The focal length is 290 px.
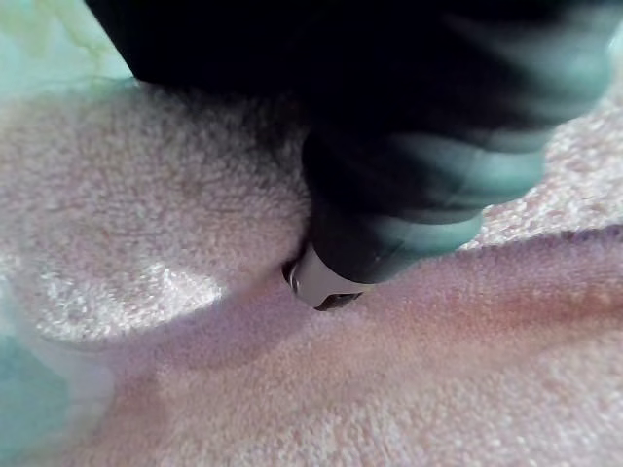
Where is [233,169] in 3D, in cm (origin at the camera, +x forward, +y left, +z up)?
(9.6, 2.8, 2.4)

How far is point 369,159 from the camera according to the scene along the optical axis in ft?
0.231

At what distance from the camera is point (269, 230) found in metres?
0.096

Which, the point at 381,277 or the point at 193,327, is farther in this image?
the point at 193,327

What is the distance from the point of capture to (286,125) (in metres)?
0.092

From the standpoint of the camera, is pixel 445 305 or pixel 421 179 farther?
pixel 445 305

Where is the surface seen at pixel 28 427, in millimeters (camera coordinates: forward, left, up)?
(138, 139, -88)

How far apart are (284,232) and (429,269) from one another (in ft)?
0.171

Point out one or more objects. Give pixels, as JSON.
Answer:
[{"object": "towel", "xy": [146, 243]}]

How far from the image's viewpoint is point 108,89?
0.307 feet

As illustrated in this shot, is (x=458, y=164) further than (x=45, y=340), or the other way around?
(x=45, y=340)

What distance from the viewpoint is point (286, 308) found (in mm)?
113

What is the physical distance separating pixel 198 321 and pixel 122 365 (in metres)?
0.058

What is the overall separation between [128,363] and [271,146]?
122 mm

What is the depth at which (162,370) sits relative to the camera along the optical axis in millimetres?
132

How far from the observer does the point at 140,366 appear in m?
0.137

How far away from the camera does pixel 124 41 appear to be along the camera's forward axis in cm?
9.1

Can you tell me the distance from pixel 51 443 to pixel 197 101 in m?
0.172
